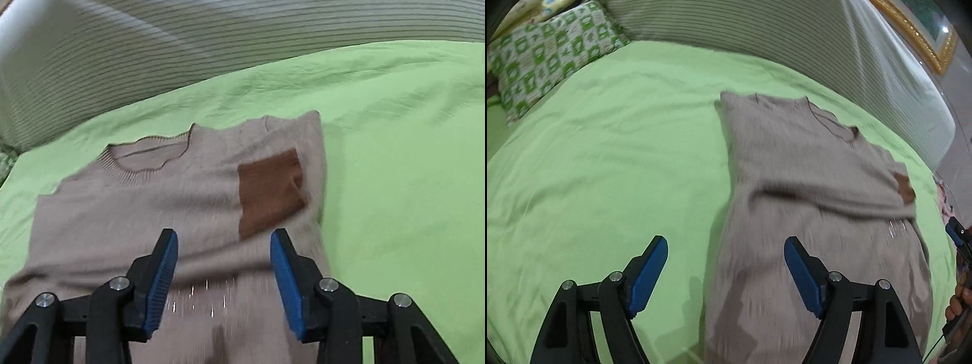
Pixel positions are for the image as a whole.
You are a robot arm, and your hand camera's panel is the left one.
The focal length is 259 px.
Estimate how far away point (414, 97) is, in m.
0.25
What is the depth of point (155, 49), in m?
0.39
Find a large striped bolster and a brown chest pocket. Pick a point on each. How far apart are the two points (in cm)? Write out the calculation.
Large striped bolster: at (246, 1), depth ≈ 33.2 cm
Brown chest pocket: at (269, 192), depth ≈ 22.6 cm
Gap across the image ≈ 27.6 cm
Depth gap = 33.2 - 22.6 = 10.6 cm
Distance = √(gap across the image² + depth gap²) = √(27.6² + 10.6²) = 29.6 cm
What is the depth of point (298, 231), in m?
0.19
